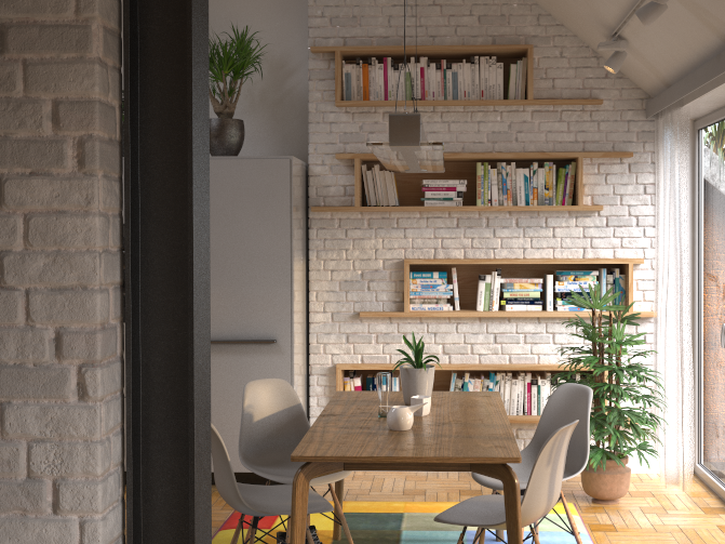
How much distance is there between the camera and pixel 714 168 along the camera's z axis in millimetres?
5633

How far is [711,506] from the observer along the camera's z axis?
531 centimetres

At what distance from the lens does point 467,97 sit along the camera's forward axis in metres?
6.18

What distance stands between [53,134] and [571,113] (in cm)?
473

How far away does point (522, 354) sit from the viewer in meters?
6.15

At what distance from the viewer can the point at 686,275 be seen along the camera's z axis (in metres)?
5.39

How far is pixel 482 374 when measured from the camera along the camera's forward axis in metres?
6.31

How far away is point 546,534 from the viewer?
15.7ft

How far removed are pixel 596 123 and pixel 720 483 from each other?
2.32m

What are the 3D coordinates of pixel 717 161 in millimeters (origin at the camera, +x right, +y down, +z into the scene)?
(2104, -652, 5564)

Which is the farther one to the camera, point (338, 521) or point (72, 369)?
point (338, 521)

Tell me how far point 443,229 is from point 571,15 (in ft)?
5.08

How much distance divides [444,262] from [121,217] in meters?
4.29

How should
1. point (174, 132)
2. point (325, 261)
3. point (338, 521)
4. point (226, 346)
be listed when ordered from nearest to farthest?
point (174, 132)
point (338, 521)
point (226, 346)
point (325, 261)

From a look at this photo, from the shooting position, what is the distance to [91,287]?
182 cm

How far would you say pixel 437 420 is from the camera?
396 centimetres

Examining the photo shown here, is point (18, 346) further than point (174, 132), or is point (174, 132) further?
point (174, 132)

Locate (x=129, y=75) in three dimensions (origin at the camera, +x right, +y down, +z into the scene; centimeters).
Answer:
(-46, -39, 190)

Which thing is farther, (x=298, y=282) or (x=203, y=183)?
(x=298, y=282)

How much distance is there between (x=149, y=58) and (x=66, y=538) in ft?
3.10

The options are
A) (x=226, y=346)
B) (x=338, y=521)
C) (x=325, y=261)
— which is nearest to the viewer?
(x=338, y=521)

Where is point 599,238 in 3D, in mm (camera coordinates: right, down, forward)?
(1522, -215, 6090)

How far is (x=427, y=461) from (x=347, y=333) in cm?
298
